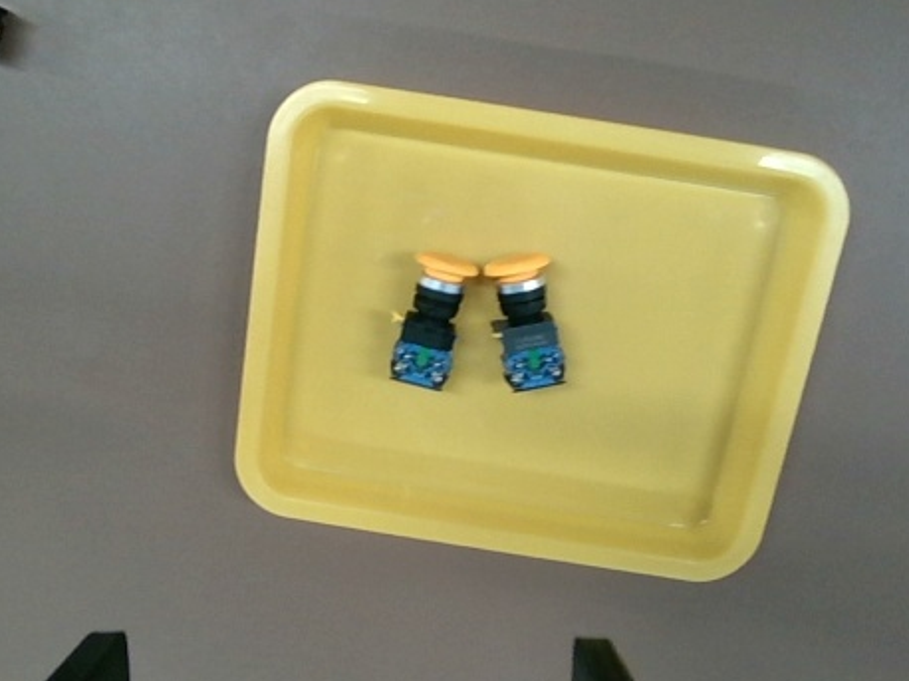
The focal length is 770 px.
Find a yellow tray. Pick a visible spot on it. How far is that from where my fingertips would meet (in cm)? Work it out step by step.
Where the fingertips would meet: at (359, 658), depth ≈ 16.4 cm
Yellow tray: at (693, 247), depth ≈ 46.8 cm
Ahead = object depth - fingertip depth = 46.8 - 16.4 = 30.4 cm
Right of the fingertips ≈ 18.4 cm
Down from the fingertips ≈ -14.0 cm
Straight-line distance = √(ahead² + right² + down²) = √(30.4² + 18.4² + (-14.0)²) = 38.2 cm
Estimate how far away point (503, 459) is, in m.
0.51
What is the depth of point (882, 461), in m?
0.49
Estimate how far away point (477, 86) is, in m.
0.45
